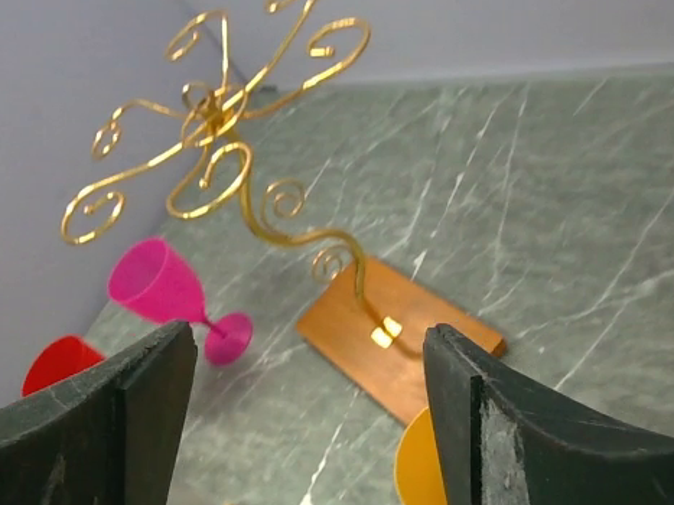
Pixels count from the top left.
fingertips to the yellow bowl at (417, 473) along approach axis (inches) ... 1.5
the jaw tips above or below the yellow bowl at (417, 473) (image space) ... above
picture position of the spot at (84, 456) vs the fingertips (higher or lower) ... lower
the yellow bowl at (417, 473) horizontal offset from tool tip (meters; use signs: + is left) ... -0.056
